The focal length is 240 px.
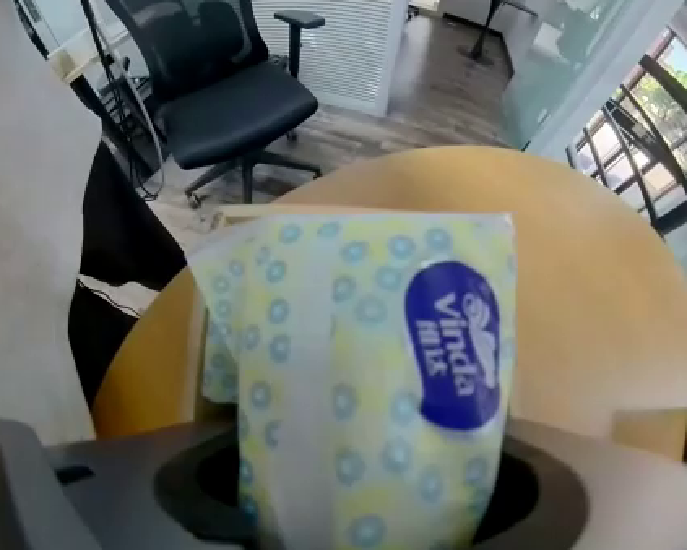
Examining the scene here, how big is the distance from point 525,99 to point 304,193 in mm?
1770

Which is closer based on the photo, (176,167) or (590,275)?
(590,275)

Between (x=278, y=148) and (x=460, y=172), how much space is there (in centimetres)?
132.4

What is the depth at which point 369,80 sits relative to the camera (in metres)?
1.21

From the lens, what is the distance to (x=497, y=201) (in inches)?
8.96

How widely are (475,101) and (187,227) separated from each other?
203.8 cm

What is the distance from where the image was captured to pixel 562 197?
226 millimetres

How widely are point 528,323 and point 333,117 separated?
62.76 inches

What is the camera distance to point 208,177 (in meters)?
1.14

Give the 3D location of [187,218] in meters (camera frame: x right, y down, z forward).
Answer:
(-0.821, -0.304, 1.174)

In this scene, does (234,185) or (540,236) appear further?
(234,185)

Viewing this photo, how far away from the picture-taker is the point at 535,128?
97.6 centimetres

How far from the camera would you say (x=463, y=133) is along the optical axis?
129.8 centimetres

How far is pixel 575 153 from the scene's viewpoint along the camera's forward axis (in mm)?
990

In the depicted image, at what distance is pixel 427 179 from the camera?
0.801 ft

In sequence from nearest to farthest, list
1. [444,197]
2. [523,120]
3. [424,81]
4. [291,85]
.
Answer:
[444,197]
[291,85]
[523,120]
[424,81]

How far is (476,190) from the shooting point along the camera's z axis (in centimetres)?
23.5

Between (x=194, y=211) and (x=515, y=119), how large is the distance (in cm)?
198.7

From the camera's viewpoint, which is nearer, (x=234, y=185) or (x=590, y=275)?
(x=590, y=275)

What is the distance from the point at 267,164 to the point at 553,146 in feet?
4.81

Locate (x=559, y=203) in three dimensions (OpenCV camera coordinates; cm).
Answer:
(25.3, -8.9, 22.3)

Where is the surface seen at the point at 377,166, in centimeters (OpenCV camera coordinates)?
(3.6, -12.0, 25.5)

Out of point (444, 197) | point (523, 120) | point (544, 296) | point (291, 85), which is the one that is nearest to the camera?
point (544, 296)
